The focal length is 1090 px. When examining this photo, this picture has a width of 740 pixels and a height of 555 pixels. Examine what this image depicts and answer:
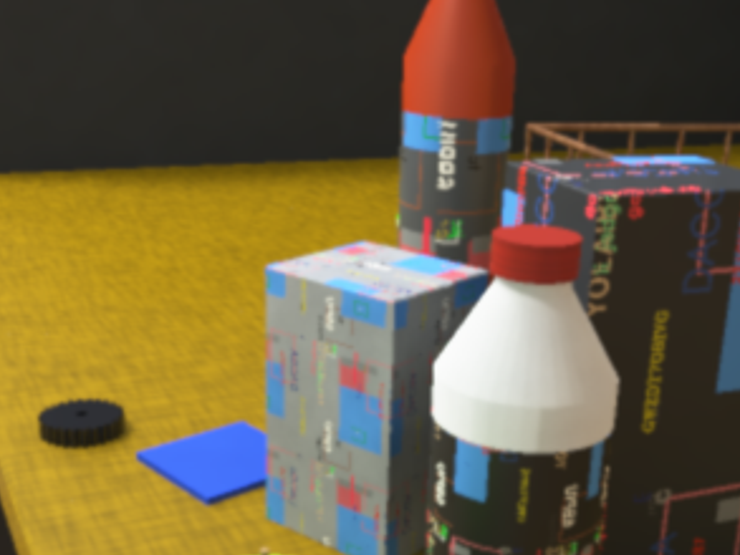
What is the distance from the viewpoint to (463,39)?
721 mm

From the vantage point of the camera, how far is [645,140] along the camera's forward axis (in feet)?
5.333

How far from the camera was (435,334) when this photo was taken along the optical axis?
452 mm

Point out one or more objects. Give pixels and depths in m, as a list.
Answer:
- gear (82, 422): 0.578 m
- box (673, 341): 0.421 m
- tile (213, 462): 0.550 m
- bottle (458, 97): 0.725 m

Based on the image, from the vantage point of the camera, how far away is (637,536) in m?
0.443

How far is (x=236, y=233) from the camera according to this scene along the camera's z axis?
1.032 m

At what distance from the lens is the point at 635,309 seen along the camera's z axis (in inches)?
16.15

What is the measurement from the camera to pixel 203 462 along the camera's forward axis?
55.0 cm

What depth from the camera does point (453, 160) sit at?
0.736m
